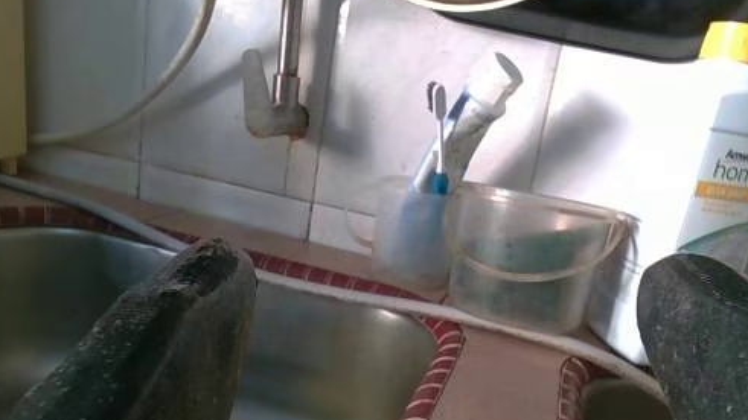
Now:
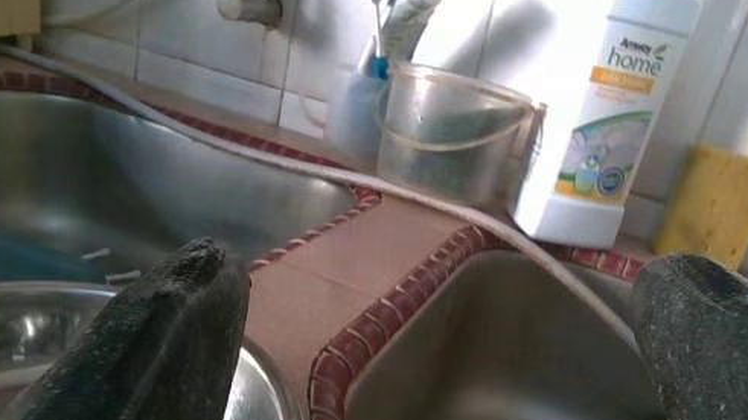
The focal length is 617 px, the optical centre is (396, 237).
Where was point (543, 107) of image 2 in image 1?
[632, 220]
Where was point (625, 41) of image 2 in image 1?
[730, 153]
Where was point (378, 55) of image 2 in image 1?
[439, 171]
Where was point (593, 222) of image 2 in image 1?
hidden
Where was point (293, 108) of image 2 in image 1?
[326, 222]
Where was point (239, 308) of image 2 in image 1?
on the gripper
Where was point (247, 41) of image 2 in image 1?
[269, 152]
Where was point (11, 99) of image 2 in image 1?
[7, 239]
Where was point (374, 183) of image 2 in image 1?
[449, 314]
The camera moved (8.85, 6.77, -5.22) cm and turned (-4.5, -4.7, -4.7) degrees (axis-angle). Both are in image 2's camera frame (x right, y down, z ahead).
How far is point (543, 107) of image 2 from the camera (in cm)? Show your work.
Same point in image 1: (632, 220)
Lens distortion: small
With the camera's turn undone = (632, 220) rotated by (4.5, 4.7, 4.7) degrees = (696, 192)
Shift in x = 696 - 543 = 153 px
Pixels from centre = 696 - 396 = 300 px
Depth = (focal length × move right - pixels from centre × move ahead) / shift = (617 × 8.85 - 300 × (-5.22)) / 153 = (5460.45 - (-1566)) / 153 = 7026.45 / 153 = 45.9 cm
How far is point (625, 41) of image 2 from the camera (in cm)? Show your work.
Same point in image 1: (730, 153)
Lens distortion: small
With the camera's turn undone = (730, 153) rotated by (4.5, 4.7, 4.7) degrees = (812, 129)
Shift in x = 812 - 625 = 187 px
Pixels from centre = 812 - 396 = 416 px
Depth = (focal length × move right - pixels from centre × move ahead) / shift = (617 × 8.85 - 416 × (-5.22)) / 187 = (5460.45 - (-2171.52)) / 187 = 7631.97 / 187 = 40.8 cm
